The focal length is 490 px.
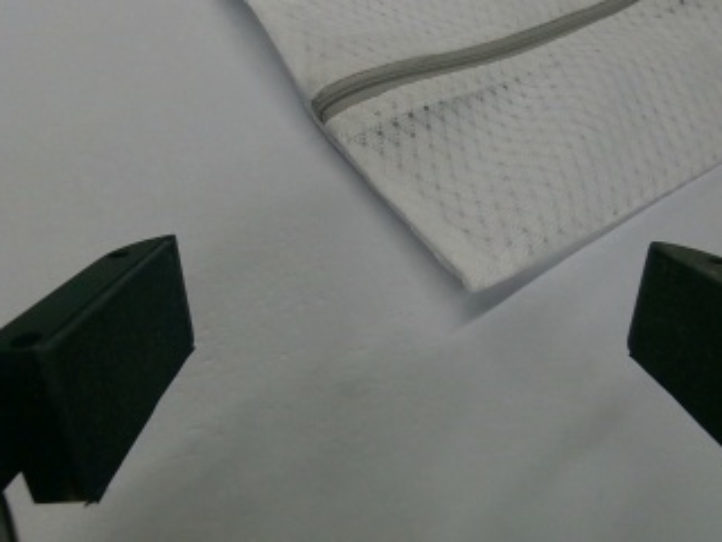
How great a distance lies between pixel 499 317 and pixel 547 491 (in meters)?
0.047

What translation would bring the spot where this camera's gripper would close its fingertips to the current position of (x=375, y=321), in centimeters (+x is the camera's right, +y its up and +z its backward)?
(-0.9, -1.3, -3.1)

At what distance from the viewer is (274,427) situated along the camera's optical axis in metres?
0.127

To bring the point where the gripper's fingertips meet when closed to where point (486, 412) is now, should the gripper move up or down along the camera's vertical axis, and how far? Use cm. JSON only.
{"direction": "down", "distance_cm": 3.5}

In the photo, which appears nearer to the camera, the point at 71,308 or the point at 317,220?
the point at 71,308

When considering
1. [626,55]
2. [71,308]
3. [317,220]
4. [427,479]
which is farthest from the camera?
[626,55]

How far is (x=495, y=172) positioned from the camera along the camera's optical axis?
16.6cm

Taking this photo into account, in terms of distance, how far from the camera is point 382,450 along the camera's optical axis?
124mm

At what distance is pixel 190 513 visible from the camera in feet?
0.386

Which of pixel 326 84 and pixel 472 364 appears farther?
pixel 326 84

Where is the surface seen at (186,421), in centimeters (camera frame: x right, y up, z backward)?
(-4.5, -3.9, -12.8)

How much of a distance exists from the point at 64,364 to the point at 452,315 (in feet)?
0.335

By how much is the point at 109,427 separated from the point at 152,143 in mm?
131

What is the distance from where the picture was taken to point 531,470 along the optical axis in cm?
12.1

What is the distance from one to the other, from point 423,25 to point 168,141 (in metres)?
0.114

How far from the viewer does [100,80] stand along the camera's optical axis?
0.195 metres

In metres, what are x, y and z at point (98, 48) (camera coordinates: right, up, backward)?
(-0.108, 0.092, -0.204)

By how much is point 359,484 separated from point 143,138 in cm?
14.0

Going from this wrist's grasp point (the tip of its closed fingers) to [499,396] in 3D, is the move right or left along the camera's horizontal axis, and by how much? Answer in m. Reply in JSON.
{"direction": "right", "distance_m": 0.024}

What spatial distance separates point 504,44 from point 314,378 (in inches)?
6.21

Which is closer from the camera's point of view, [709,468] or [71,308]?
[71,308]

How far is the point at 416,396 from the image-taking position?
131 mm

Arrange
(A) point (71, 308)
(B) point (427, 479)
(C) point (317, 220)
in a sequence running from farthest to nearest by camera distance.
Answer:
(C) point (317, 220)
(B) point (427, 479)
(A) point (71, 308)

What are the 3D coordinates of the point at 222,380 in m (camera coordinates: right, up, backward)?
(-0.037, -0.030, -0.134)

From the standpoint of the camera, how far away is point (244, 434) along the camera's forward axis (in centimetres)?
12.6

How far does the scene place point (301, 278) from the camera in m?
0.149

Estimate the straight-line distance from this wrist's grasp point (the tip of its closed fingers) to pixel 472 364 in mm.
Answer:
38
